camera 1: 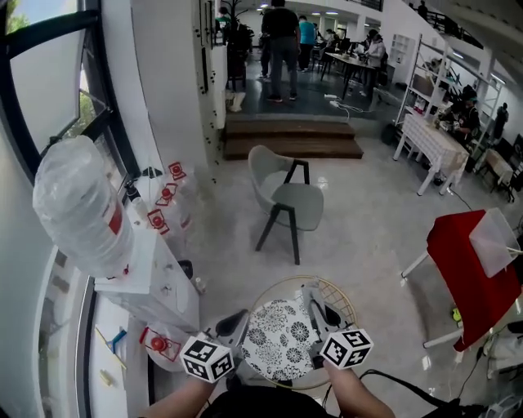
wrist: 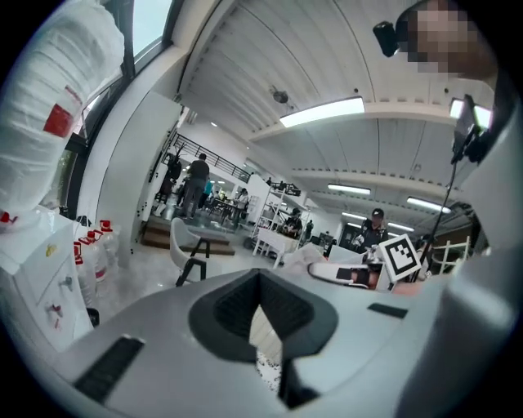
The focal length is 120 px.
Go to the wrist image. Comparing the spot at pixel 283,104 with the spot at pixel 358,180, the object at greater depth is the spot at pixel 358,180.
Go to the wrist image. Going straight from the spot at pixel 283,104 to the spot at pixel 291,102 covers 0.16 m.
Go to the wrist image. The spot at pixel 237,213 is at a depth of 4.23 m.
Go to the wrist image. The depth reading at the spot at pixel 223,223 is 4.03 m.
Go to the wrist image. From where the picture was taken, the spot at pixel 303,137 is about 2.32 m away.
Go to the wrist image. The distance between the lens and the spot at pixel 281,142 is 2.79 m.
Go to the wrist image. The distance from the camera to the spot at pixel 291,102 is 1.56 m.
